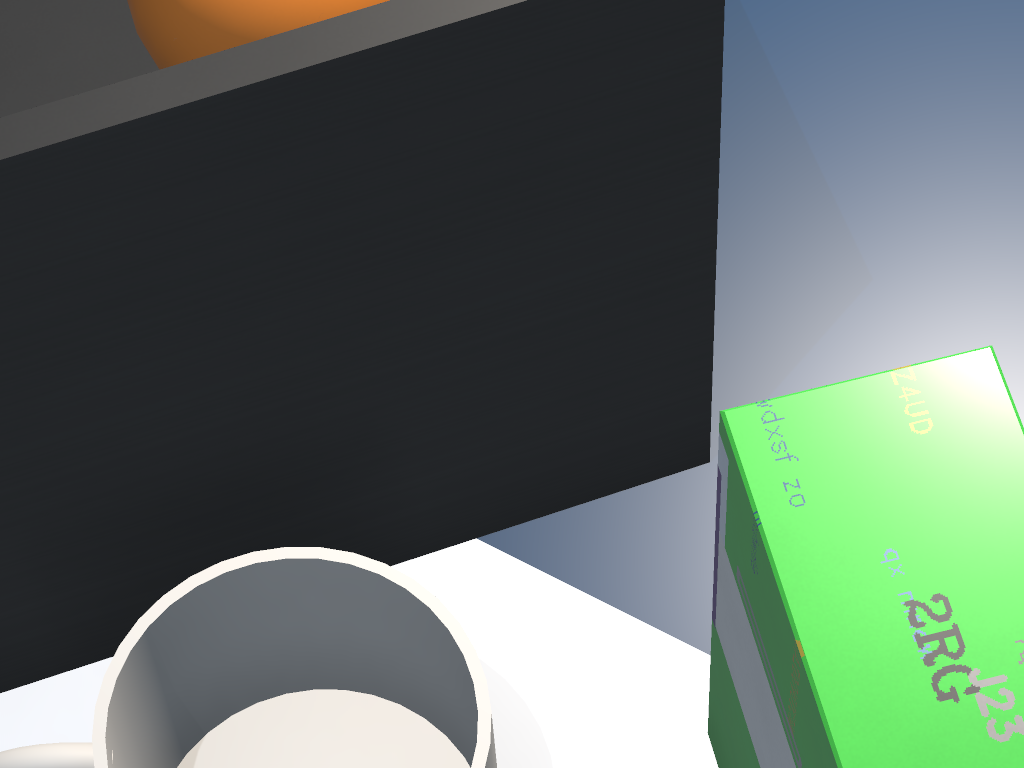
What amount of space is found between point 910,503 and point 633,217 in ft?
0.370

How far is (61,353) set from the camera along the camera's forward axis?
0.705m

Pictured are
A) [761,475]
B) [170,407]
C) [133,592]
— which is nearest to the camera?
[761,475]

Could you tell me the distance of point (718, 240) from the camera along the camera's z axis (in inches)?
34.84

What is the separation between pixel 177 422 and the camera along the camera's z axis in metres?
0.745

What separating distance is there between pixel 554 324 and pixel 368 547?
3.72 inches

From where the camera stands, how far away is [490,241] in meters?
0.725

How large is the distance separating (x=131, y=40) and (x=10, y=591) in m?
0.201

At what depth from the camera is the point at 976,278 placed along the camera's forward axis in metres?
0.876

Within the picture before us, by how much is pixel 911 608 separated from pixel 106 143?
0.183 metres

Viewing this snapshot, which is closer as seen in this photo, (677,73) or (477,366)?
(677,73)

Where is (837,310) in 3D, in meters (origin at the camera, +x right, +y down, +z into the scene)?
(0.086, -0.020, 0.873)

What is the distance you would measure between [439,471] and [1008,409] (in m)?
0.182

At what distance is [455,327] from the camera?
0.751m

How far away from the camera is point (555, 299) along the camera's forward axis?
0.755 meters

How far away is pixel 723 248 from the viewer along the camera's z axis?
88.4 centimetres

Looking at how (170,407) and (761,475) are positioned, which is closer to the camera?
(761,475)

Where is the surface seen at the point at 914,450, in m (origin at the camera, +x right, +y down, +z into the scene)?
(0.081, 0.013, 0.664)

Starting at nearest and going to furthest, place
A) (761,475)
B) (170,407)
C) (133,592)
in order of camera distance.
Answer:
(761,475), (170,407), (133,592)

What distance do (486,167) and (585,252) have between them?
0.051m

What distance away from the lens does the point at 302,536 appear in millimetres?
810

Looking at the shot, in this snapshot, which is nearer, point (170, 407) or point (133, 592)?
point (170, 407)

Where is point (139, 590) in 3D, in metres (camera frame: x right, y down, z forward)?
(-0.091, 0.051, 0.805)
